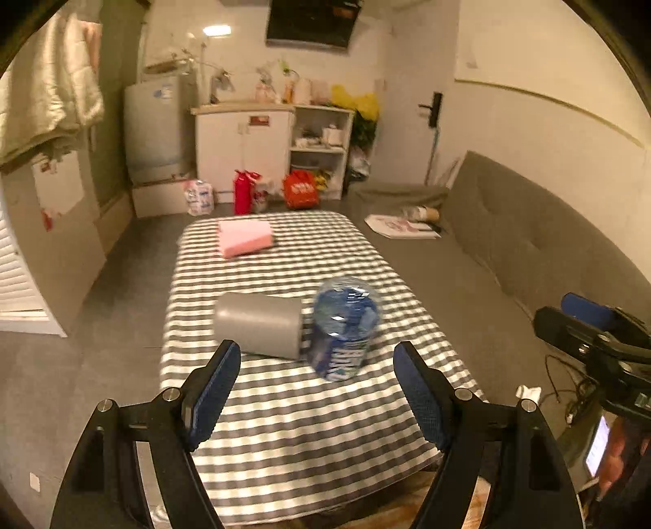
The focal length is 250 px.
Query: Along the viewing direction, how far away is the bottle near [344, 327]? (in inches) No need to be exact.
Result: It's about 9 inches away.
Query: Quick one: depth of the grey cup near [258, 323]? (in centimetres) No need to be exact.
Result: It's about 26 centimetres away.
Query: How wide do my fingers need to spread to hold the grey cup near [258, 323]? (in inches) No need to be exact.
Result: Around 3 inches across.
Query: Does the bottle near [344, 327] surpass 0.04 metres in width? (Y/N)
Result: Y
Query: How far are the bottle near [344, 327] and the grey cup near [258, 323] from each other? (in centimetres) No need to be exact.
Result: Roughly 9 centimetres in a straight line.
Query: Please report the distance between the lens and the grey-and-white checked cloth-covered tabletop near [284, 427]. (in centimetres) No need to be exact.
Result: Estimated at 23 centimetres.
